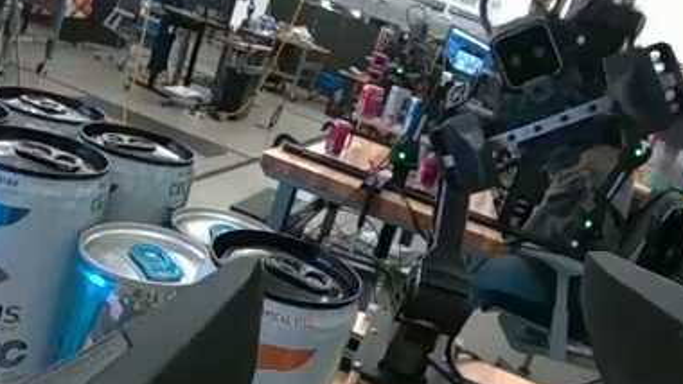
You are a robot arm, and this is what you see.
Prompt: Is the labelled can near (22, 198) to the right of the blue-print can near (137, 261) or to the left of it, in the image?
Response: left

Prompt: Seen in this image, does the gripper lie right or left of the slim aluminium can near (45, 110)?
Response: right

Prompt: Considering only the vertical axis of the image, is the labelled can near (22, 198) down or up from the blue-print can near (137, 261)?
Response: up

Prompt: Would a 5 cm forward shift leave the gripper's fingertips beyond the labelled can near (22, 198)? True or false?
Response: false

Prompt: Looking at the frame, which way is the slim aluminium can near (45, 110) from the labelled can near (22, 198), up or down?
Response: up

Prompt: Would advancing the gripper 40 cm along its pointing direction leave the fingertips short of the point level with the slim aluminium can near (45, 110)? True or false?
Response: false

